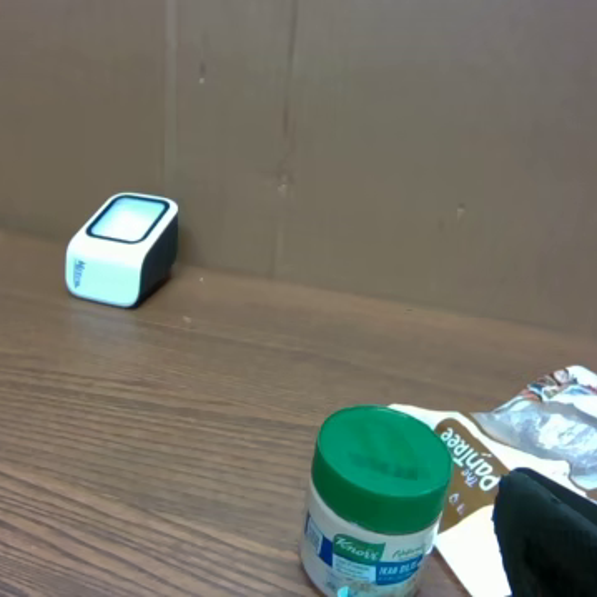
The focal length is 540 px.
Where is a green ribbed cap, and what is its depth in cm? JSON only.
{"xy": [383, 458], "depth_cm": 25.6}
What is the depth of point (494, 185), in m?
0.546
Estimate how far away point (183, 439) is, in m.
0.388
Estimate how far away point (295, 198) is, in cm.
62.1
